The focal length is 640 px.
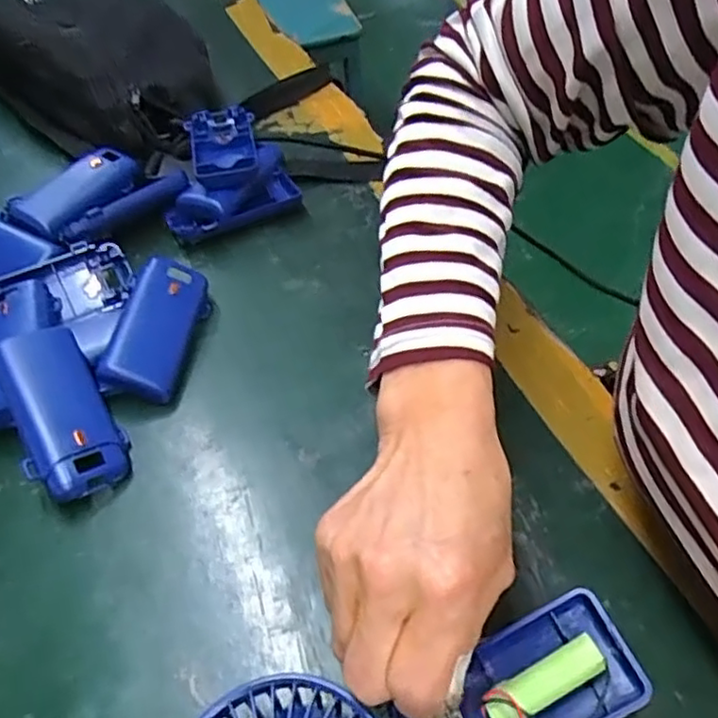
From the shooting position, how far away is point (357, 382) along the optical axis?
384 mm

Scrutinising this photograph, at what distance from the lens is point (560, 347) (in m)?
0.401

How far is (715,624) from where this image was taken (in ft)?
0.979

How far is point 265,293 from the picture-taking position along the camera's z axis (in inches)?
17.08

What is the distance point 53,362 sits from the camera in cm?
35.2

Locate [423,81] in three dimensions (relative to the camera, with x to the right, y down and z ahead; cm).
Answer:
(3.3, -14.2, 32.3)

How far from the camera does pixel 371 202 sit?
1.594 ft

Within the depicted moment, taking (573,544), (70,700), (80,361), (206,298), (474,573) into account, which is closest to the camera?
(474,573)

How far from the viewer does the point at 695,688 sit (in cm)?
28.5

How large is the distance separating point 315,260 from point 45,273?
0.573 feet

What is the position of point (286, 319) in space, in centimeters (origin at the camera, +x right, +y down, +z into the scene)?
(-4.7, -2.6, 41.8)

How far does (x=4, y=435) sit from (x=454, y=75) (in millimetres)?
313

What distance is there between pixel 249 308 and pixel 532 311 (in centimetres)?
18.5

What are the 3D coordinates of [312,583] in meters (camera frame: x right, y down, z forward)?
(-0.022, 0.108, 0.316)

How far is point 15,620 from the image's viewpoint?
12.07 inches

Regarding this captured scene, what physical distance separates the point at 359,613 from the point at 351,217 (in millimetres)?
312

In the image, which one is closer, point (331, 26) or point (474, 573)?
point (474, 573)

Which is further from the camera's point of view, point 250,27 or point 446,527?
point 250,27

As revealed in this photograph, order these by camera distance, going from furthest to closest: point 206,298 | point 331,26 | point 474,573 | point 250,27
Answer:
point 331,26, point 250,27, point 206,298, point 474,573

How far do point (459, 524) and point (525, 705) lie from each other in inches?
3.08

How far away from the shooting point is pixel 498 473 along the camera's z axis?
0.842 feet

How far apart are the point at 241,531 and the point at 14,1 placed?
1.751 ft

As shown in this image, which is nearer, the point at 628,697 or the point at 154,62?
the point at 628,697
